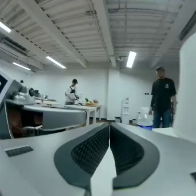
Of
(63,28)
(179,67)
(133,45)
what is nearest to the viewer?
(63,28)

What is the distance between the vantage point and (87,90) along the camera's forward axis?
4322 millimetres

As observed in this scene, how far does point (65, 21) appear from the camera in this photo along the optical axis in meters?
1.68

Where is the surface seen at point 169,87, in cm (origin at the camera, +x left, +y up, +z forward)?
(-128.4, 13.3, 125.6)

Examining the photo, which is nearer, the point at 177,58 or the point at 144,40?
the point at 144,40

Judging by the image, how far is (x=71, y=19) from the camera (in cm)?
161.9

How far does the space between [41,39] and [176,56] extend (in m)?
5.70

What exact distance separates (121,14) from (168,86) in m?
1.90

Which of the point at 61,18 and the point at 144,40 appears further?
the point at 144,40

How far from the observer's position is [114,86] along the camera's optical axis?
3.86 meters

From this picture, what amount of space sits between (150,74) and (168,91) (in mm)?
2733

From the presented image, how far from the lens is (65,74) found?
4588mm

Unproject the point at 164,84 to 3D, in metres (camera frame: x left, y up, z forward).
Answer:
(-1.213, 0.208, 1.307)

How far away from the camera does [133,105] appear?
3.77m

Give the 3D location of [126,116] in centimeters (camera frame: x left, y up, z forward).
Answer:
(-116.7, -77.3, 348.1)

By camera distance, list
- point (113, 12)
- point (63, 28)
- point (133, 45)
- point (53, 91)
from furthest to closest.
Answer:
point (53, 91), point (133, 45), point (63, 28), point (113, 12)

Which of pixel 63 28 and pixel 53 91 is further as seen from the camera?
pixel 53 91

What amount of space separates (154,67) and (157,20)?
8.559 feet

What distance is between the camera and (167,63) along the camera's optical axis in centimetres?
324.1

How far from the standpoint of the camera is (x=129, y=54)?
7.143ft

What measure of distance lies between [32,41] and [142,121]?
4244 millimetres

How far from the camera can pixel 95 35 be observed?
220.2cm

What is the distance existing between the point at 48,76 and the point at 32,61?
52.76 inches
